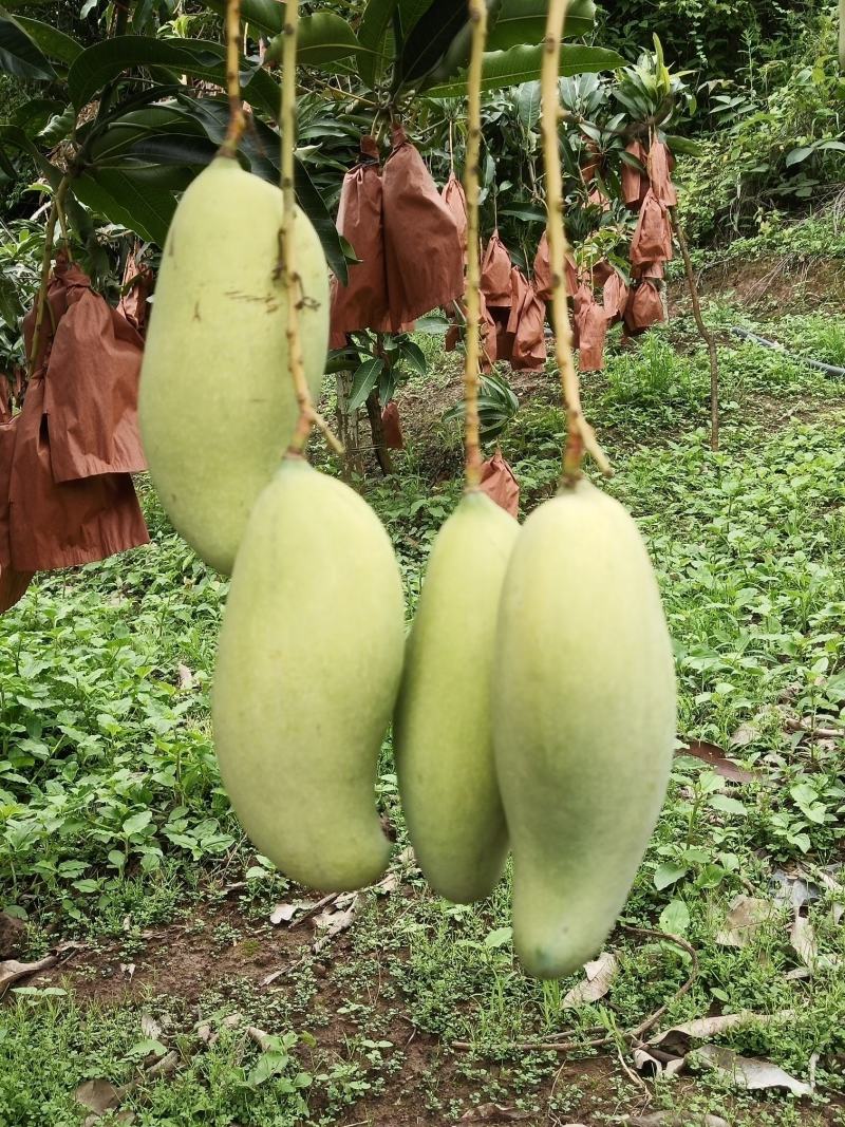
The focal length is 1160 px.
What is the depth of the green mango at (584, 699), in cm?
50.2
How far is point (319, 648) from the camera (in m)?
0.528
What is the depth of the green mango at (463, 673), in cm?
55.6
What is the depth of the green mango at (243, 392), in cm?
57.1
